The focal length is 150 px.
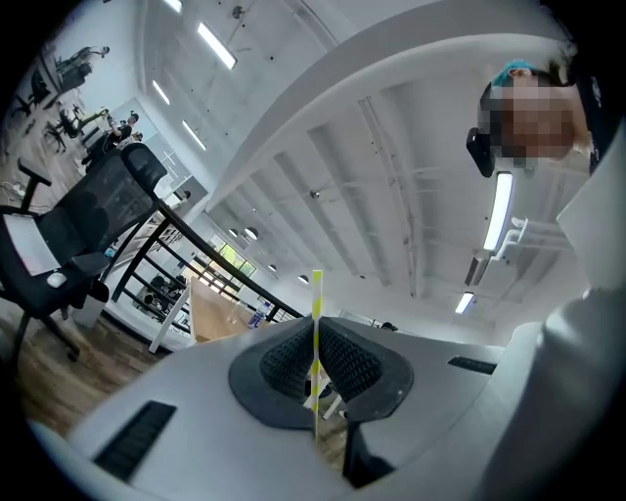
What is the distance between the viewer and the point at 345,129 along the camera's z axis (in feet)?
7.41

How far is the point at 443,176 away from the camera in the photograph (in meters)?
1.84

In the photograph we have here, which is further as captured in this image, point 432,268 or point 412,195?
point 432,268

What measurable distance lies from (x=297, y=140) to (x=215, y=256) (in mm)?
3254

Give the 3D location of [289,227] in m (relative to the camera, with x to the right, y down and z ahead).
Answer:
(-1.074, -0.890, 6.296)

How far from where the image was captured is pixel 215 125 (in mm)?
3468

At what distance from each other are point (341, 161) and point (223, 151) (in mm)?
4298

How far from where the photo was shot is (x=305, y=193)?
433.2 cm

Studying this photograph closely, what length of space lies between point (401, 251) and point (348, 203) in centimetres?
208.2

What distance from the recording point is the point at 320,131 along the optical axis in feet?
8.45

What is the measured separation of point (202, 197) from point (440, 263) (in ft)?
26.72

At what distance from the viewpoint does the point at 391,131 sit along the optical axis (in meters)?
1.76

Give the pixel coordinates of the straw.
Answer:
(316,322)

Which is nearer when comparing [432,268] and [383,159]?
[383,159]

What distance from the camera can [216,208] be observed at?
22.846 ft

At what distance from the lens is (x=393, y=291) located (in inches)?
226.09

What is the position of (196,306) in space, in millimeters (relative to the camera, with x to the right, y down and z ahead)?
(-583, 291, 592)

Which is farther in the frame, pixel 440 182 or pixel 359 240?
pixel 359 240
